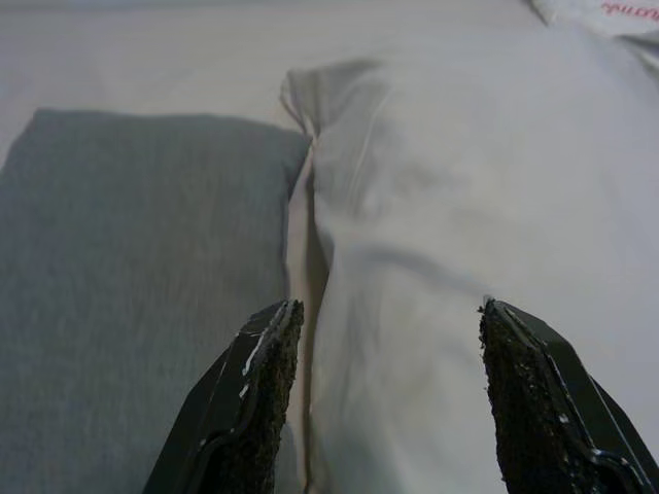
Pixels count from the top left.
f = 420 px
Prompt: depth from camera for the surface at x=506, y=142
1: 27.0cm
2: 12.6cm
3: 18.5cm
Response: 1

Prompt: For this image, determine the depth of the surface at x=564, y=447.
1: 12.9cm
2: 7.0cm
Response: 2

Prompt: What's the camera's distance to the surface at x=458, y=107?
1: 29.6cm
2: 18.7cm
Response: 1

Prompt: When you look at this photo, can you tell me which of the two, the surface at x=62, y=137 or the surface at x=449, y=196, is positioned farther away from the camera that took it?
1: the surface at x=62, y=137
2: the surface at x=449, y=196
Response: 1

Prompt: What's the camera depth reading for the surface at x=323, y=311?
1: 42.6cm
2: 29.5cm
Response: 2

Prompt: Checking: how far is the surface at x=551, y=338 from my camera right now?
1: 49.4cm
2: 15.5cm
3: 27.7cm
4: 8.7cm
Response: 4

